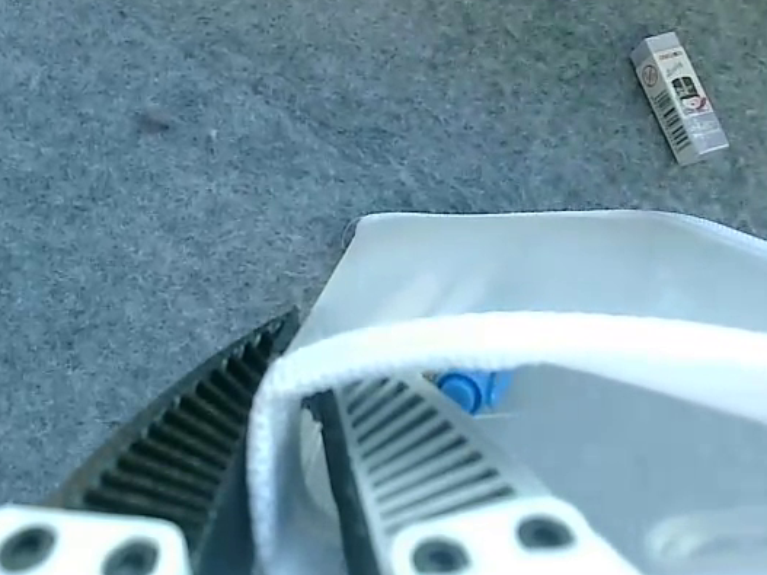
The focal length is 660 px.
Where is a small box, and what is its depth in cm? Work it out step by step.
Position in the image: (681, 99)
Endpoints: (649, 36), (704, 155)
Span in the image = √((704 - 649)² + (155 - 36)²) = 131 px
Actual span ≈ 5.9 cm
Depth = focal length · actual span / span in the image = 660 · 5.9 / 131 = 29.7 cm
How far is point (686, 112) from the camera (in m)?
0.286
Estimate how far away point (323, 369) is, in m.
0.106
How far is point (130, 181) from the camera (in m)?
0.289
